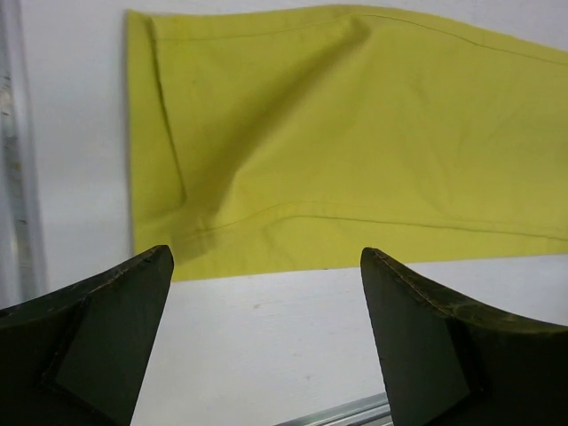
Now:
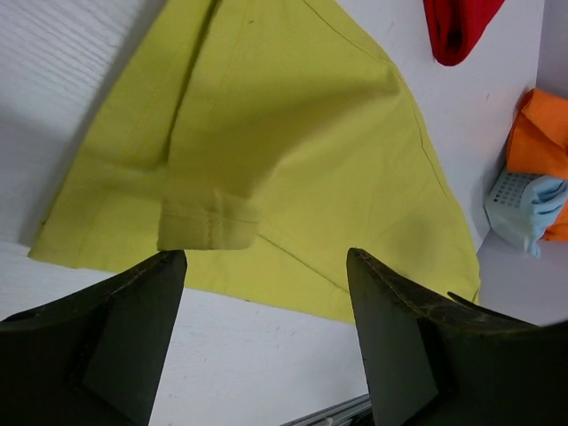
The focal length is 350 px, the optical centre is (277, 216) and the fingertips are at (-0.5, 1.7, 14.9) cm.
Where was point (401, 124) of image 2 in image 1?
[410, 48]
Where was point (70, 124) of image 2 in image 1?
[123, 209]
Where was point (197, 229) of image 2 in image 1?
[193, 245]
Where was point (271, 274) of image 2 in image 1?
[337, 241]
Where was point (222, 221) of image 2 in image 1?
[205, 234]
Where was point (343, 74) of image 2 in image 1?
[302, 57]
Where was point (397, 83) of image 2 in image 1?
[366, 25]
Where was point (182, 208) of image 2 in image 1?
[181, 236]
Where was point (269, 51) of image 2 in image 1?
[220, 88]
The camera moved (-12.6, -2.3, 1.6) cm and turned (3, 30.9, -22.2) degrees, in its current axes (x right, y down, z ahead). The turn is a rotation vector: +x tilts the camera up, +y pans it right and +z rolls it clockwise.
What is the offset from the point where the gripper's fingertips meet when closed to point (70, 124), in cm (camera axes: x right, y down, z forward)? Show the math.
Match in image 1: (123, 209)
Lens distortion: small
Corrected for the turn = (123, 209) rotated by (-3, -30.9, 22.2) degrees = (-184, 89)
Disparity in x = -184 - 70 = -254 px
Pixels from centre = -184 - 277 = -461 px
Depth = (focal length * move right - pixels from centre * move ahead) / disparity = (350 * (-12.6) - (-461) * 1.6) / (-254) = (-4410 - (-737.6)) / (-254) = -3672.4 / (-254) = 14.5 cm
Right of the camera = (x - centre x) * depth / focal length = (70 - 277) * 14.5 / 350 = -8.6 cm
Down from the camera = (y - centre y) * depth / focal length = (124 - 216) * 14.5 / 350 = -3.8 cm
From the fingertips = (right, down, depth) - fingertips = (-8.6, -3.8, 14.5) - (-0.5, 1.7, 14.9) = (-8.1, -5.5, -0.4) cm
Would closing now pinch that exact spot? no
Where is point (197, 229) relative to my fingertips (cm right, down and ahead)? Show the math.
Match in image 1: (193, 245)
Lens distortion: small
Corrected for the turn = (193, 245) rotated by (-3, -30.9, 22.2) degrees = (-73, 185)
Disparity in x = -73 - 197 = -270 px
Pixels from centre = -73 - 277 = -350 px
Depth = (focal length * move right - pixels from centre * move ahead) / disparity = (350 * (-12.6) - (-350) * 1.6) / (-270) = (-4410 - (-560)) / (-270) = -3850 / (-270) = 14.3 cm
Right of the camera = (x - centre x) * depth / focal length = (197 - 277) * 14.3 / 350 = -3.3 cm
Down from the camera = (y - centre y) * depth / focal length = (229 - 216) * 14.3 / 350 = 0.5 cm
From the fingertips = (right, down, depth) - fingertips = (-3.3, 0.5, 14.3) - (-0.5, 1.7, 14.9) = (-2.8, -1.2, -0.6) cm
Would closing now pinch that exact spot? maybe
